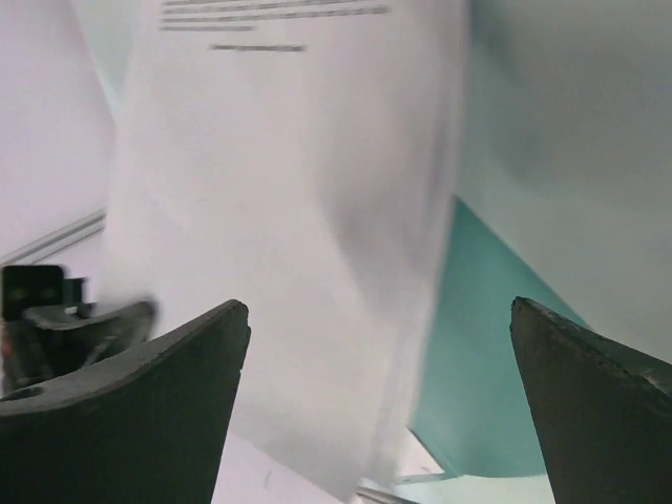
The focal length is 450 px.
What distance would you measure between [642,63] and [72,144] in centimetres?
79.8

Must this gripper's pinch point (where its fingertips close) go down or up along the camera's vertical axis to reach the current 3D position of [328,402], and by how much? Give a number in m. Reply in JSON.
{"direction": "down", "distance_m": 0.044}

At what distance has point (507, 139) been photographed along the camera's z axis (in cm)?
15.3

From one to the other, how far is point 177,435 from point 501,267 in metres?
0.143

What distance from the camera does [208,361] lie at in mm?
117

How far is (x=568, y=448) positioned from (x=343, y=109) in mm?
137

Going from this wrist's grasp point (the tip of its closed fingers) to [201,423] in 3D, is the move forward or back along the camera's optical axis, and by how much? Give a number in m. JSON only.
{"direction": "back", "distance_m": 0.035}

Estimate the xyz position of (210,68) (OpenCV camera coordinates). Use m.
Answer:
(-0.060, -0.088, 0.224)

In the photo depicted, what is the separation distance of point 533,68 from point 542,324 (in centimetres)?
7.7

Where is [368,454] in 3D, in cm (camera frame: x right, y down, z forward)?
(1.3, 7.9, 17.5)

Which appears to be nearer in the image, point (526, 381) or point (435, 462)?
point (526, 381)

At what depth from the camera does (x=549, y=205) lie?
153 mm

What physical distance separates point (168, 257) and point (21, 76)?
0.506 meters

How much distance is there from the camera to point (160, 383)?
9.3cm

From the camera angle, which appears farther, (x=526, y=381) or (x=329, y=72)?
(x=329, y=72)

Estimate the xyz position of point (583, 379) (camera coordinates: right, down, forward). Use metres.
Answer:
(0.053, 0.027, 0.092)

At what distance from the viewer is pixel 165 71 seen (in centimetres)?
24.6

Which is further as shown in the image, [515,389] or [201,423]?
[515,389]

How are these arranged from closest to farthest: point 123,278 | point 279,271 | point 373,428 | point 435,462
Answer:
point 373,428 < point 279,271 < point 123,278 < point 435,462

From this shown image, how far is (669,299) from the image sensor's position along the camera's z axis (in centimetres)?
13.3

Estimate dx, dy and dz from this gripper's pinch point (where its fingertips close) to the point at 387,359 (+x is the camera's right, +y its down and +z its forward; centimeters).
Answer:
(0.6, 2.3, 2.2)

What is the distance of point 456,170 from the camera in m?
0.182

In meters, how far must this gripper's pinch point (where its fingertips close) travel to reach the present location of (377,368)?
0.036

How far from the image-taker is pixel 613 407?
79 mm

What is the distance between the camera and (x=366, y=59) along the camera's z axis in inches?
6.69

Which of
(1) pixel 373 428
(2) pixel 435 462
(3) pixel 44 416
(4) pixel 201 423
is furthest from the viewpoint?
(2) pixel 435 462

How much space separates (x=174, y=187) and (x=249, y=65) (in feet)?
0.243
